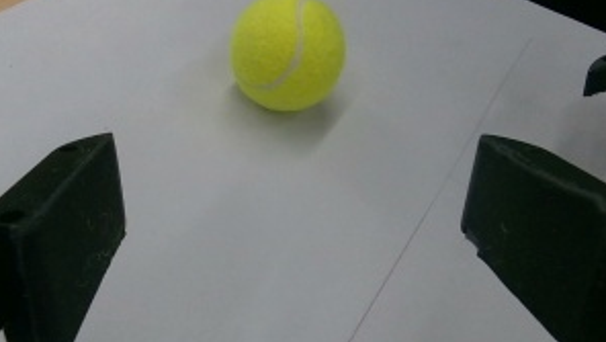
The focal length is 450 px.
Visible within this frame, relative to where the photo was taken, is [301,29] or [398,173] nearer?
[301,29]

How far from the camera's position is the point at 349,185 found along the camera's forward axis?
0.829ft

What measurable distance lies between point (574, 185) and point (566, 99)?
12.19 inches

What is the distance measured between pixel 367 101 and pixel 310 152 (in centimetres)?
6.5

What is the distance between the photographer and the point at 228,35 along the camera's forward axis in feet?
1.03

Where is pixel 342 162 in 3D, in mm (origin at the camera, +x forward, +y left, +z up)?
(263, -22, 4)

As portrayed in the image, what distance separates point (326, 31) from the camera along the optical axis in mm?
242

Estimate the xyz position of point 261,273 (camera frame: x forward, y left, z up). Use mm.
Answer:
(208, 20, -49)

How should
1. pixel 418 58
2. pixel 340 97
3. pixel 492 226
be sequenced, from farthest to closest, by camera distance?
pixel 418 58 → pixel 340 97 → pixel 492 226

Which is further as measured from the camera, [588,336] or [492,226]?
[492,226]

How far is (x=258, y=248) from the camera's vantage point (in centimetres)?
21.6

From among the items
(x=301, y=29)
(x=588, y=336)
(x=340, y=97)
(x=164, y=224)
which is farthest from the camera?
(x=340, y=97)

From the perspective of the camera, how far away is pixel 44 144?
0.23m

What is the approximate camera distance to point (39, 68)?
265 mm

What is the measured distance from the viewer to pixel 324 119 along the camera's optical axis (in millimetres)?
281

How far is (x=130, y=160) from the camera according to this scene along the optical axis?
0.767 feet

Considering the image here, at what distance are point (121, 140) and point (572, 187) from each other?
0.22 meters

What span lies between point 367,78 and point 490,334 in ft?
0.59

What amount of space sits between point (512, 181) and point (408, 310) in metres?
0.14

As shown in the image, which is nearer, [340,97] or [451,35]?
[340,97]

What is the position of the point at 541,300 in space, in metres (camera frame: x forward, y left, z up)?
(0.085, -0.044, -0.024)

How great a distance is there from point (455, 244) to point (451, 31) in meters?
0.20

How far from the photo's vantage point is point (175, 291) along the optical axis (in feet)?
0.64
